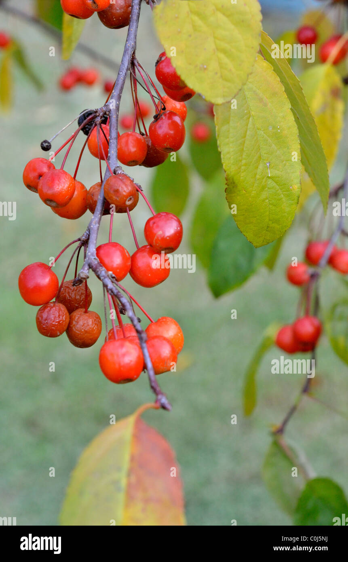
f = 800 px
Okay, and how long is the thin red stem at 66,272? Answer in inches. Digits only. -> 0.8
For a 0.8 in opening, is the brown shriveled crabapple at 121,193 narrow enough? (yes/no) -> yes
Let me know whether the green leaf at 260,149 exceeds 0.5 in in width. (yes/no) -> yes
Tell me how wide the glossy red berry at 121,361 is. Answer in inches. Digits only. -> 0.5
